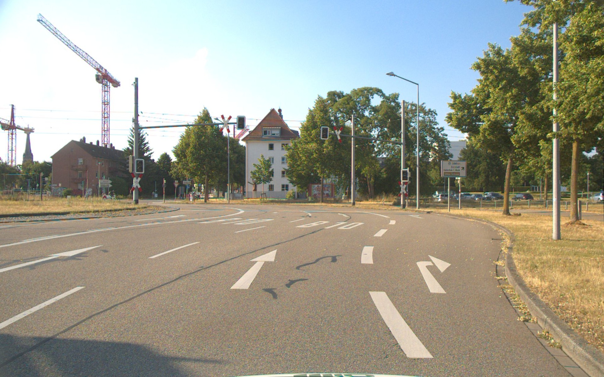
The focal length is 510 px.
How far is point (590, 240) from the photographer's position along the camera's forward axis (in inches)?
573

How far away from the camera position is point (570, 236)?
628 inches

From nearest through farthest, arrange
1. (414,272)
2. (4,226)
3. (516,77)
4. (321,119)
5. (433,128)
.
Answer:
(414,272) → (4,226) → (516,77) → (321,119) → (433,128)

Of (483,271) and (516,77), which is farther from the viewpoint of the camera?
(516,77)

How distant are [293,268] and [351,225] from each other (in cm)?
1131

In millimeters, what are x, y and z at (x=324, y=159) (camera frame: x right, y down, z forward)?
(1953, -2714, 55147)

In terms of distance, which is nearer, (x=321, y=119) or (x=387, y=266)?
(x=387, y=266)

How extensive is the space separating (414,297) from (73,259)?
7.20 m

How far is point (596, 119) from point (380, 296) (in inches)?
346

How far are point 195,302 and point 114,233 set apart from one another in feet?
33.9

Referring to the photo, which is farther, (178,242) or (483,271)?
(178,242)

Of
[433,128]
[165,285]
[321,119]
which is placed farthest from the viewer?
[433,128]

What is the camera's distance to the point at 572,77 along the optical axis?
12.8 meters

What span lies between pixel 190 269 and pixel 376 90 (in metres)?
55.4

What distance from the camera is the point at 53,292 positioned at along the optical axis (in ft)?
24.6

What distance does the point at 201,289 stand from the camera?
25.0ft

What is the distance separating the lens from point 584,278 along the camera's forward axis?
8225 millimetres

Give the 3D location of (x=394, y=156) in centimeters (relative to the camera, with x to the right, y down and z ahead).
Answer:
(1187, -369, 6865)

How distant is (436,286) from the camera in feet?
26.8

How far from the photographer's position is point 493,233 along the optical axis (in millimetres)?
18025

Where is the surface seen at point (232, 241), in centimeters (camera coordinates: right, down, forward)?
(-210, 149, 1426)

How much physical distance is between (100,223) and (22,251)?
8.72 meters

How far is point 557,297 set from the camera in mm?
6800
